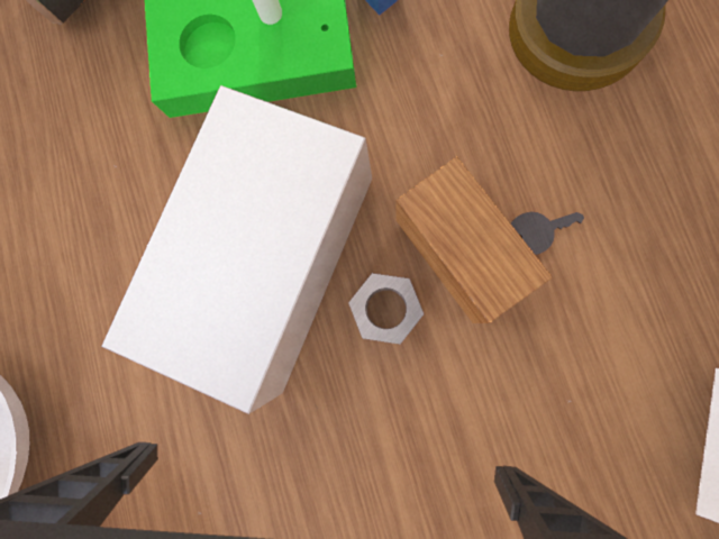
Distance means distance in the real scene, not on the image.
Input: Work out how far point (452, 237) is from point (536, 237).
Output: 75 millimetres.
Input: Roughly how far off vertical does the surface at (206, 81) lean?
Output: 90°.
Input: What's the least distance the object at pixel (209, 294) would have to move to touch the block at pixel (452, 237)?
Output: 25 millimetres.
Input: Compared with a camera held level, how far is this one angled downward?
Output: 82°.
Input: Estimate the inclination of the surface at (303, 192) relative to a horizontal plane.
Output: 0°.
